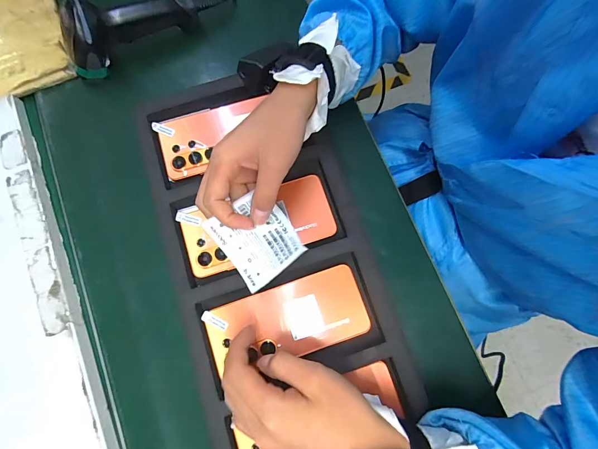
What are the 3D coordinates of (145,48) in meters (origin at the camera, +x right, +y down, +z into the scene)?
(-0.208, -0.239, 0.441)

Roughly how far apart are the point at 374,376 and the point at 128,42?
0.506 m

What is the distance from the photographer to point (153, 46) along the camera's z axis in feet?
1.453

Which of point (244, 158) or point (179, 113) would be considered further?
point (179, 113)

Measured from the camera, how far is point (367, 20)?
1.140 ft

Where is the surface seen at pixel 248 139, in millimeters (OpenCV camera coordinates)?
(-45, -75, 287)

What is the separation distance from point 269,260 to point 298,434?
0.143 meters

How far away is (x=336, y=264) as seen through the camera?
36.7 centimetres

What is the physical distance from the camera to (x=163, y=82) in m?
0.473

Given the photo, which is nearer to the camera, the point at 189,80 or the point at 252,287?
the point at 252,287

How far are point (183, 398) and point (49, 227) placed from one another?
254mm

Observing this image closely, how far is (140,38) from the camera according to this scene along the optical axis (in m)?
0.429

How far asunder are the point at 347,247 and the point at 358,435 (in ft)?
0.585

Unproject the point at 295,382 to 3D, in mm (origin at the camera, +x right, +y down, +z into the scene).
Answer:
(-3, 123, 254)

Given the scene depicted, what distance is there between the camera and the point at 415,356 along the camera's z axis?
36.7 centimetres

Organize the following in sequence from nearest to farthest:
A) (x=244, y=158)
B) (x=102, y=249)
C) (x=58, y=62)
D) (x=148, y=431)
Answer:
(x=244, y=158)
(x=148, y=431)
(x=102, y=249)
(x=58, y=62)

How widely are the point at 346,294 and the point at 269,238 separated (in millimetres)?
112

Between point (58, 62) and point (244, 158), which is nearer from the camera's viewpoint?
point (244, 158)

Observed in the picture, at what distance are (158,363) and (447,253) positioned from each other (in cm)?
39.0

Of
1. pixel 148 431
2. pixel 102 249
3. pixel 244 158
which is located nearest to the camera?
pixel 244 158

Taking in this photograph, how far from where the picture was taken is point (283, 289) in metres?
0.360

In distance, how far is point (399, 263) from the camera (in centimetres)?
39.1

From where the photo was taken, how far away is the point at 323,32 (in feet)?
1.132
